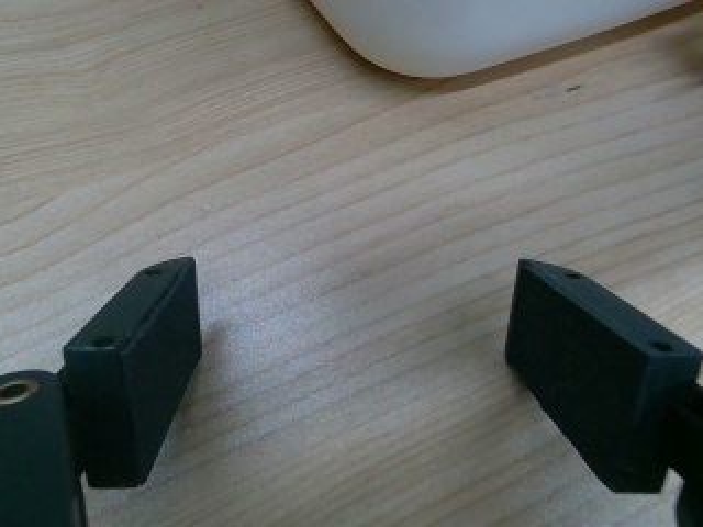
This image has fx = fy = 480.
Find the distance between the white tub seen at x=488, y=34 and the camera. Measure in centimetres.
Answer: 13.0 centimetres
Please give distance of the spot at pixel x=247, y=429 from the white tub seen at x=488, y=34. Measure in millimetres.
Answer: 117 millimetres
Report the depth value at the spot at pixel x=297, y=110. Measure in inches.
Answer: 5.5 inches
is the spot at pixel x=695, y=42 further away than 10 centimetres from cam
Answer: Yes
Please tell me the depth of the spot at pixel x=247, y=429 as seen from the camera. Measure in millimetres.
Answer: 96 millimetres
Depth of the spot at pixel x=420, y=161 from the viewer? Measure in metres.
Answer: 0.134 metres
